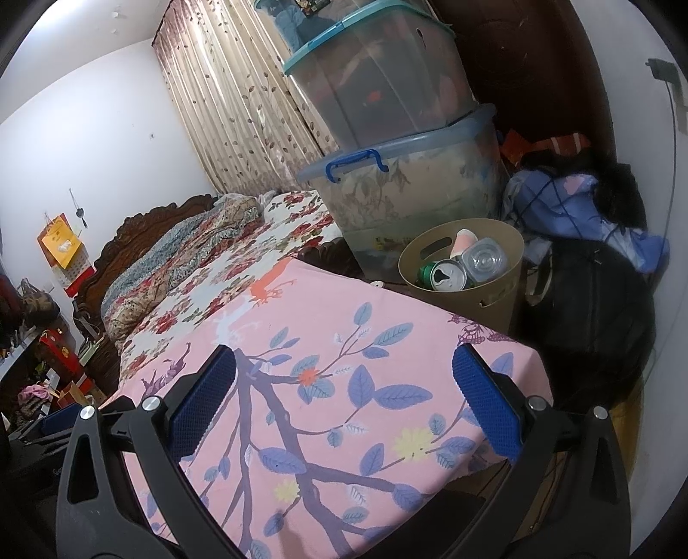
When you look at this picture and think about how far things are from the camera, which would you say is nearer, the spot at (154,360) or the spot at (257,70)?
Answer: The spot at (154,360)
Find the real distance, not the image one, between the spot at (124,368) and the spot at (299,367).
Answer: Roughly 37.6 in
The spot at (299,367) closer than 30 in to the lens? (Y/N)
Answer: Y
